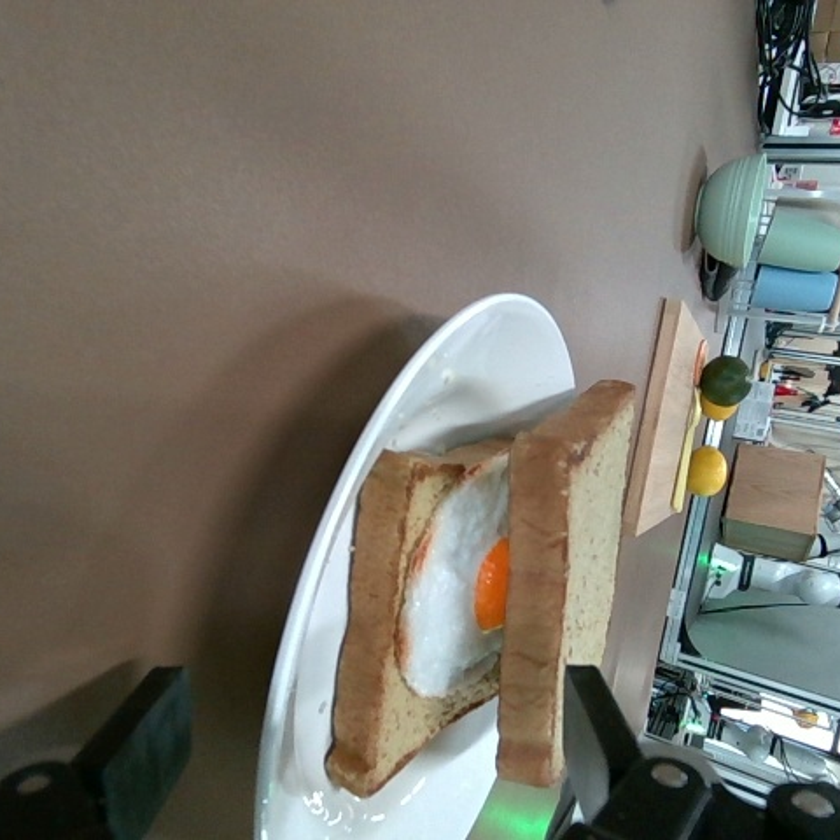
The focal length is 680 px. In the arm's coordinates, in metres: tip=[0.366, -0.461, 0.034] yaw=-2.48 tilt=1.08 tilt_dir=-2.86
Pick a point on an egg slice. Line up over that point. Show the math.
Egg slice: pixel (417, 630)
Spot straight below the gripper: (253, 630)
Error right in the picture ≈ 0.047 m
Error up in the picture ≈ -0.025 m
Picture right, in the arm's axes = (cos(yaw), sin(yaw)) = (cos(-2.48), sin(-2.48)) = (-0.789, -0.614)
Picture up, in the arm's axes = (-sin(yaw), cos(yaw)) = (0.614, -0.789)
Move = error right · picture right + error up · picture up = 0.047 · (-0.789, -0.614) + (-0.025) · (0.614, -0.789) = (-0.052, -0.009) m
Goal = tip + move = (0.366, -0.461) + (-0.052, -0.009) = (0.314, -0.470) m
Length of the move = √((-0.052)² + (-0.009)²) = 0.053 m
Lined up before moving (within 0.02 m)? 0.053 ≥ 0.02, so no
